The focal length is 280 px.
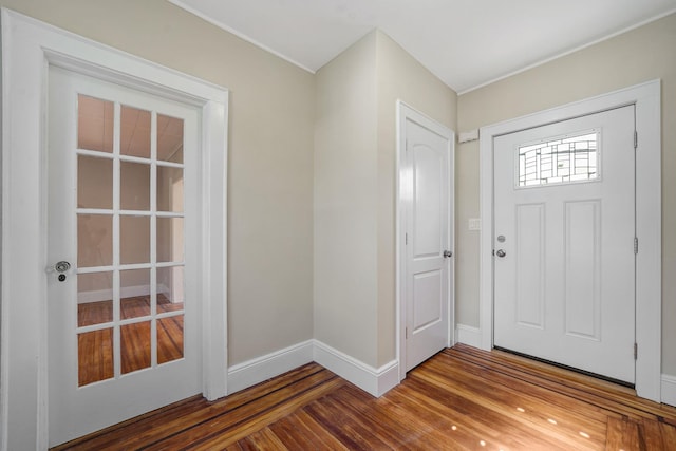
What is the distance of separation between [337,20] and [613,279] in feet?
8.97

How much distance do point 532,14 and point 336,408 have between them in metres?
2.90

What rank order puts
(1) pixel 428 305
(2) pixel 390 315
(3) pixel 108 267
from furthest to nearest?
(1) pixel 428 305 > (2) pixel 390 315 > (3) pixel 108 267

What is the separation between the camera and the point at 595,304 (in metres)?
2.14

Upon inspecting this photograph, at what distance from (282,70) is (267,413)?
2510mm

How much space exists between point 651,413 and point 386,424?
167 centimetres

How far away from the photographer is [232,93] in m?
2.01

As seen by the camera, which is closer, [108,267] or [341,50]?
[108,267]

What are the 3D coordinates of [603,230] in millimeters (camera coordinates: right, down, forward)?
(2003, 40, 2105)

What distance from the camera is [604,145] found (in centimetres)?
210

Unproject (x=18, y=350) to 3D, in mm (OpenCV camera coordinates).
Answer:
(-1507, 588, 1317)

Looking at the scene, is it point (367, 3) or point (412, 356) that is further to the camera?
point (412, 356)

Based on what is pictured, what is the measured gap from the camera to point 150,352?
175cm

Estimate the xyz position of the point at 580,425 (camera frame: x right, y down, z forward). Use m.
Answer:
(1.44, 1.18, 1.65)

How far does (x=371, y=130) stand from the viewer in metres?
2.01

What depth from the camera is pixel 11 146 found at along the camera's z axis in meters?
1.30

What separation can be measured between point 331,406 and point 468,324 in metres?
1.67

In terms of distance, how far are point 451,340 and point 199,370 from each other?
225 centimetres

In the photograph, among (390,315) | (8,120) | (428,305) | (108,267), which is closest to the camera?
(8,120)

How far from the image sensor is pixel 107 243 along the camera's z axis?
5.30ft

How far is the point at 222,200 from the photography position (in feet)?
6.27

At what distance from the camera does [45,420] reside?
1422mm

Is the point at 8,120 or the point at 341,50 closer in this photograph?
the point at 8,120
